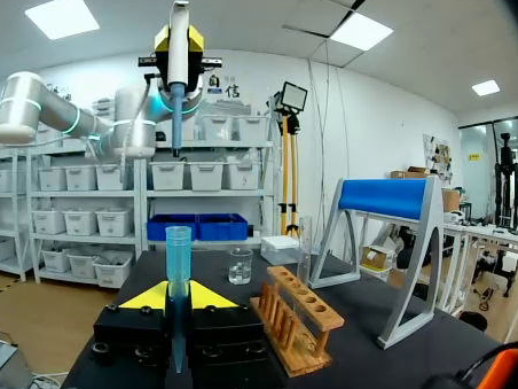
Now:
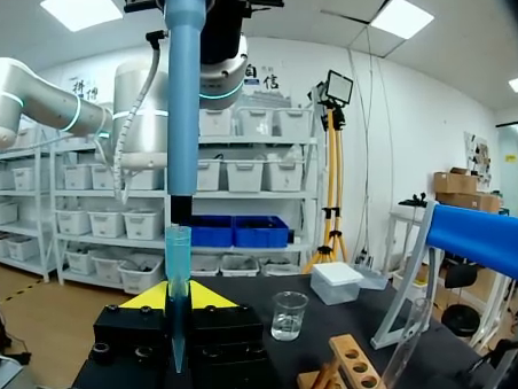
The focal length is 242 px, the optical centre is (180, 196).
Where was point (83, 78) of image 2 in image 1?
[57, 85]
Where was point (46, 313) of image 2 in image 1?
[27, 309]
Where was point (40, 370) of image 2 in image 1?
[29, 358]
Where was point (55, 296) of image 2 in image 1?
[34, 294]
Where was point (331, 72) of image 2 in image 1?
[286, 83]
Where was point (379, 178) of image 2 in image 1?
[335, 177]
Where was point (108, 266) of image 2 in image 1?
[82, 263]
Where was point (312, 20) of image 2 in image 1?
[274, 34]
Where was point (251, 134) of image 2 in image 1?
[212, 139]
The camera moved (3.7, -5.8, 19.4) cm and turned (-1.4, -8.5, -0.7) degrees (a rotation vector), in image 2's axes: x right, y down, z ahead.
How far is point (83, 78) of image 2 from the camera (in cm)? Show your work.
Match in image 1: (57, 85)
Lens distortion: too large to triangulate
Depth by eye ~ 255.0 cm
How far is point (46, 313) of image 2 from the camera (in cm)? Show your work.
Match in image 1: (27, 309)
Lens distortion: too large to triangulate
Depth by eye ~ 157.9 cm
